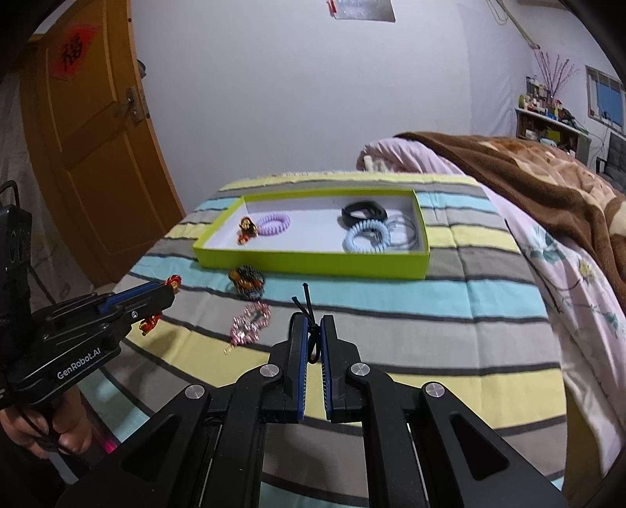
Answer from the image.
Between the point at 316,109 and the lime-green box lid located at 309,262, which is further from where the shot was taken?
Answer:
The point at 316,109
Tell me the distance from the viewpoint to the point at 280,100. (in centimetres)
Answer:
109.2 centimetres
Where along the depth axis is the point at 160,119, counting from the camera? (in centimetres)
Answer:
99.6 centimetres
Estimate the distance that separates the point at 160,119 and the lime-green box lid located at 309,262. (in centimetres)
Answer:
140.6 centimetres
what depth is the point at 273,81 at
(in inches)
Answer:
39.9 inches
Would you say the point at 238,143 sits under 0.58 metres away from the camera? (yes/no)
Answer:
No
